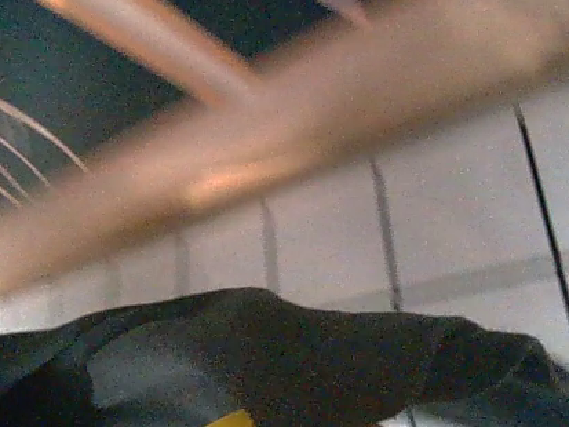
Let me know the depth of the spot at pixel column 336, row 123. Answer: 15.1 inches
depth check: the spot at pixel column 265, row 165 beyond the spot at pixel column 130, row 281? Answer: no
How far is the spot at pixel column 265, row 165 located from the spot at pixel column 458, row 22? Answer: 7.0 inches
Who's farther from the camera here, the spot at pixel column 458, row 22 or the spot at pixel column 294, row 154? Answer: the spot at pixel column 294, row 154
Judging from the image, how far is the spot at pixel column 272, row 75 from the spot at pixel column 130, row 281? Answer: 11.2 inches
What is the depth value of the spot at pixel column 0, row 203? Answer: 18.4 inches
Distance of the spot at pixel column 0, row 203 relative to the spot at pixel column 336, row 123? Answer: 11.8 inches
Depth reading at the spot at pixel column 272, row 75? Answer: 13.0 inches
